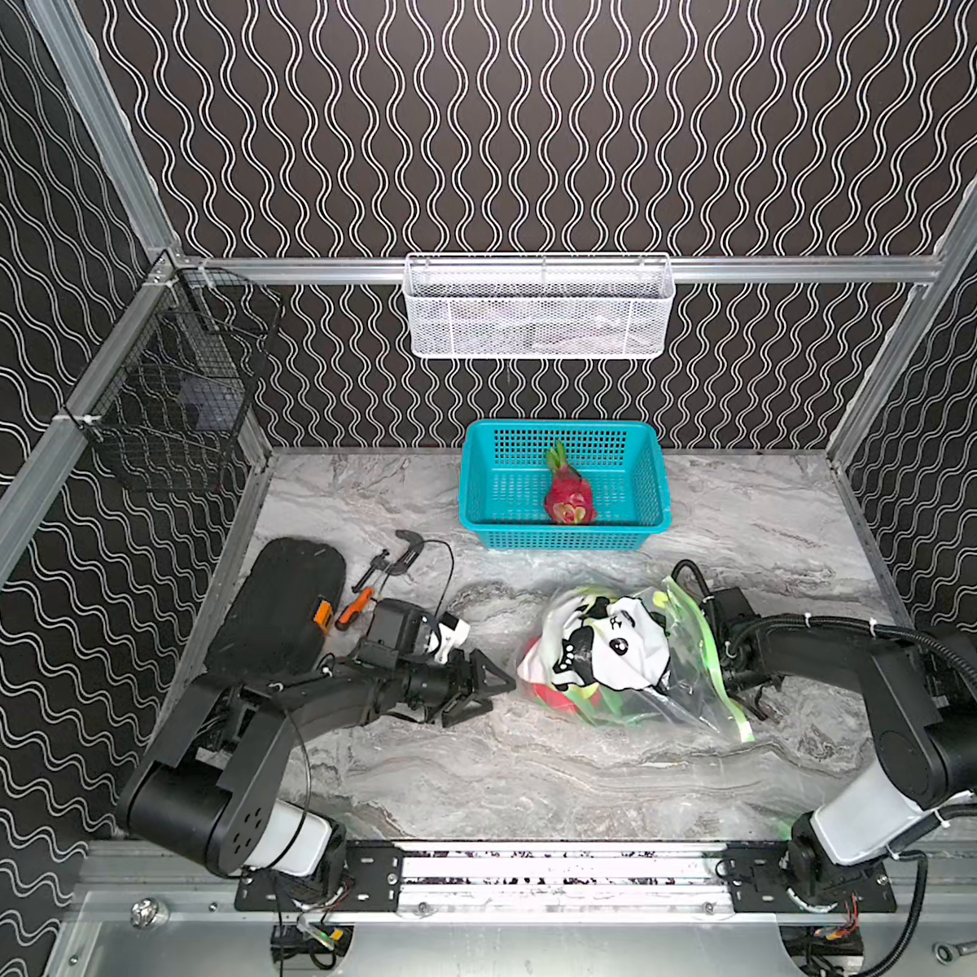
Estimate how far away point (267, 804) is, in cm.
47.6
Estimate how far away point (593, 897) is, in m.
0.754
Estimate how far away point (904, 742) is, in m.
0.483
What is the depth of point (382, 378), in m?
1.150
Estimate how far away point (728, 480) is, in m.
1.195
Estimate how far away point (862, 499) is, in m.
1.204
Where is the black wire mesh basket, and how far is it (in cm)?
(186, 364), 102.5 cm
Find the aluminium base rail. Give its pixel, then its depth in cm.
(435, 882), 77.2 cm
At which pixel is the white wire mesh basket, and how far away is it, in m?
(534, 308), 1.053 m
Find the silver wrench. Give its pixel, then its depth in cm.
(944, 952), 71.0 cm
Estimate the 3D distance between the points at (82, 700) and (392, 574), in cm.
45.4
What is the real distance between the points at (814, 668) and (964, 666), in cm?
17.5
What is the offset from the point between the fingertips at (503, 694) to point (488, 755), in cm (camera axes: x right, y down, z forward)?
-2.1, 8.4, -0.5
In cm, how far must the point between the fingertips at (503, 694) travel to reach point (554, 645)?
10.6
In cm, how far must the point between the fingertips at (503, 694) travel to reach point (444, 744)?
11.2
